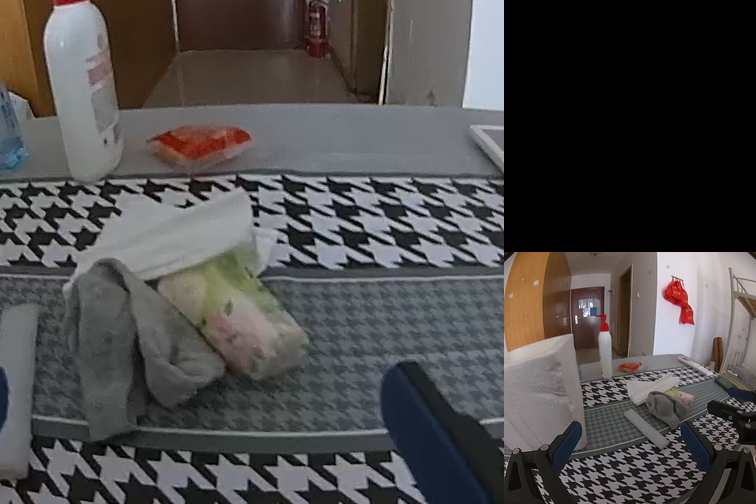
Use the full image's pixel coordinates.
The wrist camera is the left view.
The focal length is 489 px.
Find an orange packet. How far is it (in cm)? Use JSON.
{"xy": [201, 146], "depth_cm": 39.1}
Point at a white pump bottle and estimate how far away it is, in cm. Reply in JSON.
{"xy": [82, 85], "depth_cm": 35.8}
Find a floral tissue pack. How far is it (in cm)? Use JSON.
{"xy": [241, 316], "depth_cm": 21.5}
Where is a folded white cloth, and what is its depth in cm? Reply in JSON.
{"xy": [185, 229], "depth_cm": 25.4}
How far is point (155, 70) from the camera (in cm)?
303.6
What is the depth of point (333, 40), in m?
3.184
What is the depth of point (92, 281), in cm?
22.1
